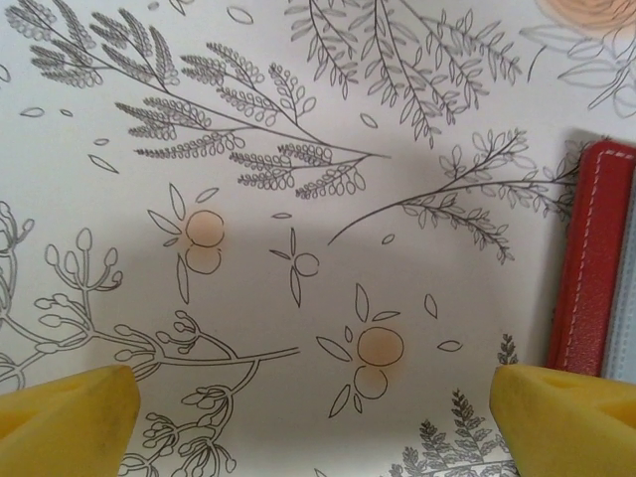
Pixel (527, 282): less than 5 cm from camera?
no
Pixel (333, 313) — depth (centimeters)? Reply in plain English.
Depth: 10.7 cm.
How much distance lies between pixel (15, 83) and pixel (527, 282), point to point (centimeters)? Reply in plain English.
The distance is about 15.4 cm.
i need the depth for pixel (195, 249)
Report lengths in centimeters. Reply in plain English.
It's roughly 10.6 cm from the lens.
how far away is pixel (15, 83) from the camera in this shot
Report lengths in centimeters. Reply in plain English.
I'd estimate 10.6 cm.
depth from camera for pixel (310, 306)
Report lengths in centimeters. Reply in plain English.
10.7 cm.
